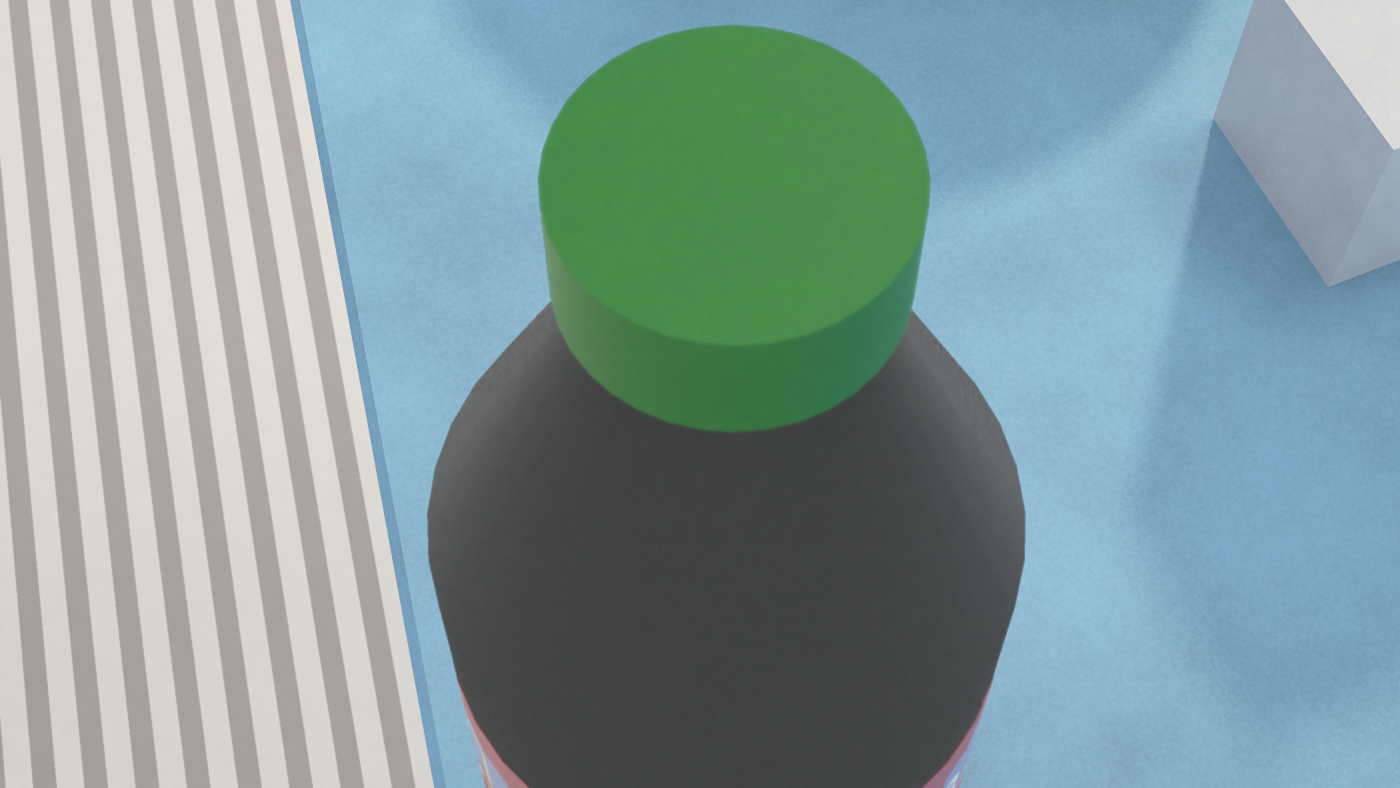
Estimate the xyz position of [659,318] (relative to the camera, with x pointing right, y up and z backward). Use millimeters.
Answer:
(-3, 6, -154)

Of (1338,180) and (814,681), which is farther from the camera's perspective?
(1338,180)

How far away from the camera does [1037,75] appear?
0.403 m

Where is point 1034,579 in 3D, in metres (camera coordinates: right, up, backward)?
(0.056, -0.031, -0.350)

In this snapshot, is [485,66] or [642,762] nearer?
[642,762]

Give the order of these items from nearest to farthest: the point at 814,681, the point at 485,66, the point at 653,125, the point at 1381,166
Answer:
the point at 653,125 → the point at 814,681 → the point at 1381,166 → the point at 485,66

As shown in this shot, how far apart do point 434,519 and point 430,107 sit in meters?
0.204

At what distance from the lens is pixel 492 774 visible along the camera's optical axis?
0.230 metres

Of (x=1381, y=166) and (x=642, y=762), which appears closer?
(x=642, y=762)

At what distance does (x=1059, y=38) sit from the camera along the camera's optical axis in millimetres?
407

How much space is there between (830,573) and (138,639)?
96.0 centimetres

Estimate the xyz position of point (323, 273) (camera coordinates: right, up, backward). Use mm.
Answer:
(-214, 69, -1199)

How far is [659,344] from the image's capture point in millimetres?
155

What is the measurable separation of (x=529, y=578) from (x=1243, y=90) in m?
0.236

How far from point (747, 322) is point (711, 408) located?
0.033ft

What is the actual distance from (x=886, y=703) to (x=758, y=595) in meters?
0.021

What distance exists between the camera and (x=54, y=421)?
1151 mm

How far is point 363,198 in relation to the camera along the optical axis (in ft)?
1.275

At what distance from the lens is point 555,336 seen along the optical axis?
0.183 m

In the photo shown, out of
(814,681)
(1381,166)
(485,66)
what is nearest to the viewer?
(814,681)

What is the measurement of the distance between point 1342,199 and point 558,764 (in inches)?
8.51

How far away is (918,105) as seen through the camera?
0.399m

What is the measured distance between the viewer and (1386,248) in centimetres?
37.5
